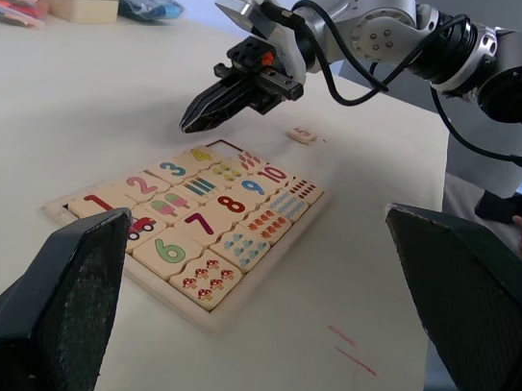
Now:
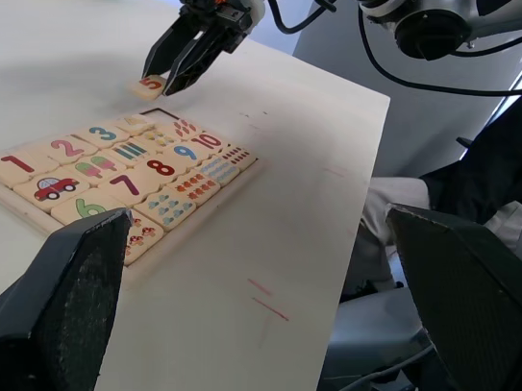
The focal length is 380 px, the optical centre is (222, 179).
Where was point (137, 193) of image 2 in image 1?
[212, 232]
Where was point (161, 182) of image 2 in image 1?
[234, 219]
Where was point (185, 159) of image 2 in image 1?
[253, 195]
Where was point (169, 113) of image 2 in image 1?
[233, 145]
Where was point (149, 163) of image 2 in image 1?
[220, 200]
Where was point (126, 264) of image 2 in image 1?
[208, 308]
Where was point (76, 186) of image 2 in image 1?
[154, 226]
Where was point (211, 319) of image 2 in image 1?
[298, 372]
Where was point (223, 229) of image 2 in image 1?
[298, 270]
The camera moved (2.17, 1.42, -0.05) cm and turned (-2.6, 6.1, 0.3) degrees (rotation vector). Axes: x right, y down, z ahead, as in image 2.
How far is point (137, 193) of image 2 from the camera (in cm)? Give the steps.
In image 1: (212, 232)
Lens distortion: small
Without the rotation = (212, 232) rotated by (2.6, -6.1, -0.3) degrees = (172, 215)
Shift in x = 172 − 137 = 35 px
Pixels from centre = 172 − 222 = -50 px
Depth = (focal length × move right − pixels from centre × move ahead) / shift = (380 × 2.17 − (-50) × (-0.05)) / 35 = (824.6 − 2.5) / 35 = 822.1 / 35 = 23.5 cm
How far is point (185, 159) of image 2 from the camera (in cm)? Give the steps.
In image 1: (253, 195)
Lens distortion: small
Without the rotation = (253, 195) rotated by (2.6, -6.1, -0.3) degrees = (212, 178)
Shift in x = 212 − 185 = 27 px
Pixels from centre = 212 − 222 = -10 px
Depth = (focal length × move right − pixels from centre × move ahead) / shift = (380 × 2.17 − (-10) × (-0.05)) / 27 = (824.6 − 0.5) / 27 = 824.1 / 27 = 30.5 cm
